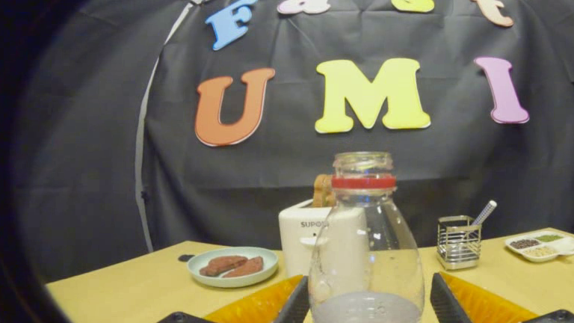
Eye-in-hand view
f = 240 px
Where in the image can you see a toaster? Not visible? Then just say not visible.

(303, 237)

Would you say the spot at (293, 264) is behind the spot at (217, 177), depth-wise, from the camera's view?

No

